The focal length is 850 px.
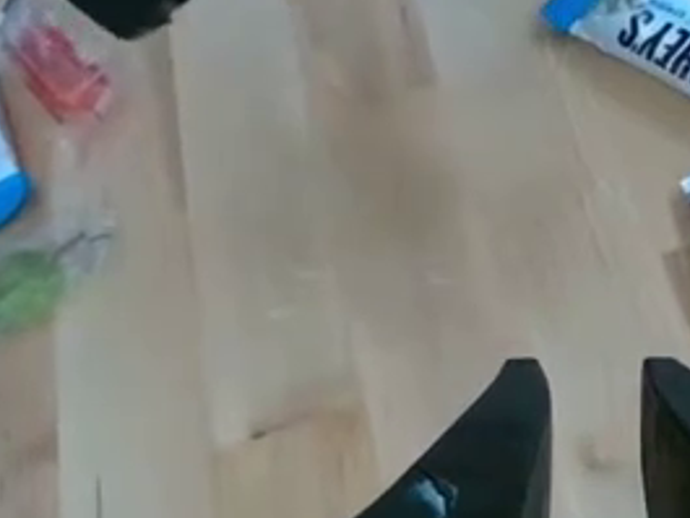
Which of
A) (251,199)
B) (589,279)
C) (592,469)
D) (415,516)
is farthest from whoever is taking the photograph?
(251,199)

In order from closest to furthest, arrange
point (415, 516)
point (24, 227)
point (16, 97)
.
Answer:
point (415, 516) → point (24, 227) → point (16, 97)

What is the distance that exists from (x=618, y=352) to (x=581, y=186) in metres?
0.05

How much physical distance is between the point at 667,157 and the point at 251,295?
0.13 metres

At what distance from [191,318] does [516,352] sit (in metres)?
0.10

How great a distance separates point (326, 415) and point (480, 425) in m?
0.15

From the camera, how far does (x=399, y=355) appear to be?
232 mm

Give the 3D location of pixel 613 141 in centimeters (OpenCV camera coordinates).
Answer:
(7.7, -3.4, 23.5)

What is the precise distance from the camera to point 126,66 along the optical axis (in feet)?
1.05

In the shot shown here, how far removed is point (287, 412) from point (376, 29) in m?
0.13

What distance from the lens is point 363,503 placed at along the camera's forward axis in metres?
0.22

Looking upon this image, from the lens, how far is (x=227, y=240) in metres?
0.27

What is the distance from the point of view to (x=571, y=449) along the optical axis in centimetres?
20.4

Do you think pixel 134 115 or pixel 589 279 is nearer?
pixel 589 279

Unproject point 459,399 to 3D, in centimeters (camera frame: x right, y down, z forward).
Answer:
(3.0, 3.7, 22.1)

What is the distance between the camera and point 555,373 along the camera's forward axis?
214mm

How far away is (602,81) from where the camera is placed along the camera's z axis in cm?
24.5

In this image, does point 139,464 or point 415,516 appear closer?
point 415,516

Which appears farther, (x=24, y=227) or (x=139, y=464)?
(x=24, y=227)

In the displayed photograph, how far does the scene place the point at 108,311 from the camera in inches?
10.81

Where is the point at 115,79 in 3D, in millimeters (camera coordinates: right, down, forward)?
(-77, -62, 318)

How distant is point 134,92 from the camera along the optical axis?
31.2cm

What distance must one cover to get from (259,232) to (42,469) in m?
0.09
